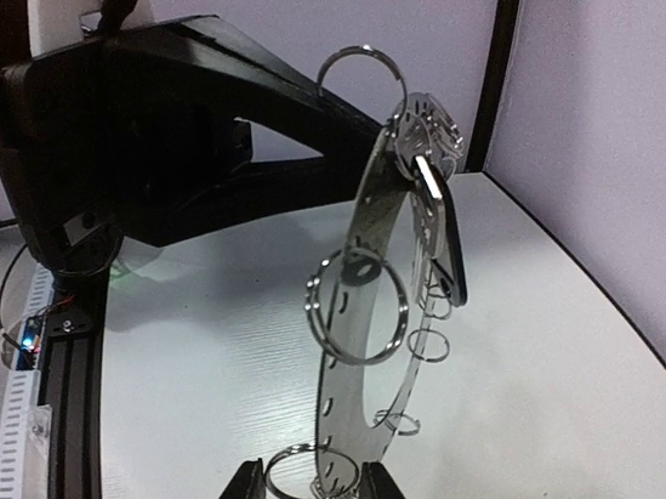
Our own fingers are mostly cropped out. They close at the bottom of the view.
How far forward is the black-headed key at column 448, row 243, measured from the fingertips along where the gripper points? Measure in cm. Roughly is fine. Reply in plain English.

For the fingertips to be even with the black-headed key at column 448, row 243, the arm must advance 3 cm.

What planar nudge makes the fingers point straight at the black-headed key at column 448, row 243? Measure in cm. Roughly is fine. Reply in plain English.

Before approaching the black-headed key at column 448, row 243, the arm must first move 3 cm right and 5 cm up.

